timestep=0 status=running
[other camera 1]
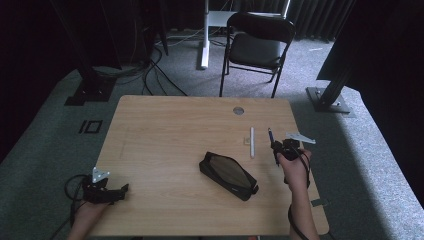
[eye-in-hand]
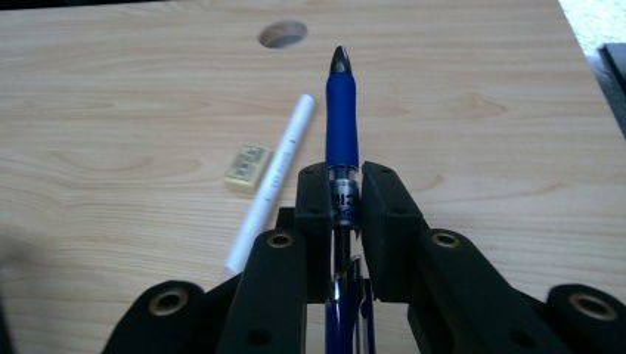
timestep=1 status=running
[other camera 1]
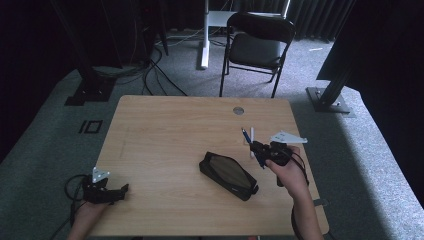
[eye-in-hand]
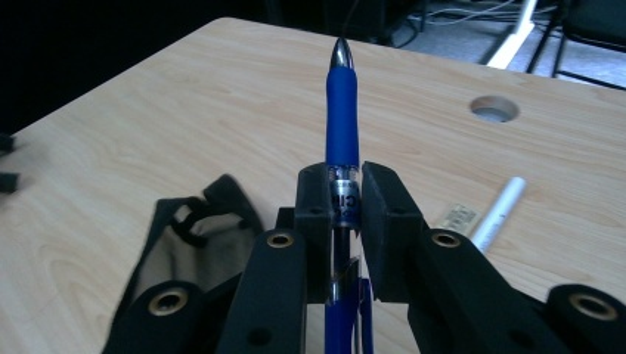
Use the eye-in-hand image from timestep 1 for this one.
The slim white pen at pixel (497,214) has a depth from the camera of 10.0 inches.
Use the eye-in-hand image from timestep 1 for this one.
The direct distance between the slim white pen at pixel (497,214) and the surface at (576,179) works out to 3.7 inches.
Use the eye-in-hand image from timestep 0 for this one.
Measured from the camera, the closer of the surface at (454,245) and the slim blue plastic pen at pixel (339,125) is the surface at (454,245).
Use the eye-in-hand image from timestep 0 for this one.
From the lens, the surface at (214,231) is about 7.9 inches away.
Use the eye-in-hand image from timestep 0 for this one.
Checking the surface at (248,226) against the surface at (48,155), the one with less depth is the surface at (248,226).
